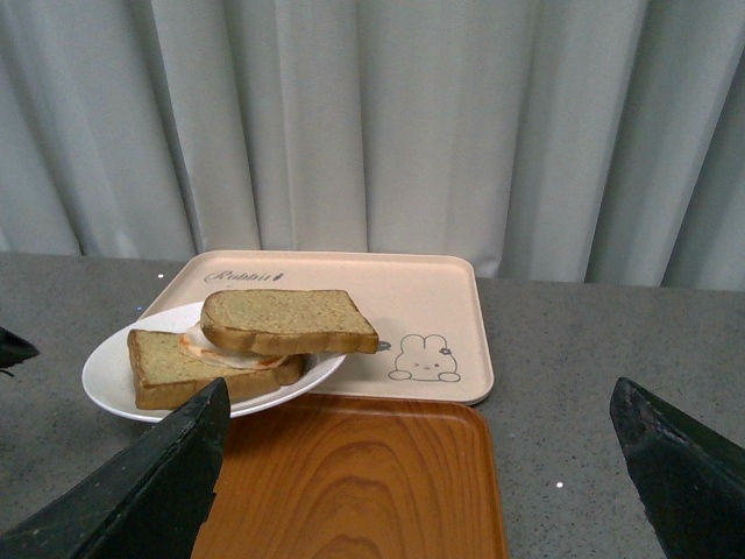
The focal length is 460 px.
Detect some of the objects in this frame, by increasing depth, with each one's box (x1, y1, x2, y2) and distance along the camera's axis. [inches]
- brown wooden tray: [192, 394, 508, 559], 13.6 in
- bread slice: [127, 328, 304, 410], 13.9 in
- bread slice: [200, 289, 378, 355], 15.0 in
- white plate: [81, 302, 346, 423], 15.5 in
- fried egg: [179, 324, 288, 370], 15.6 in
- gray curtain: [0, 0, 745, 290], 20.5 in
- beige rabbit tray: [142, 250, 494, 404], 20.6 in

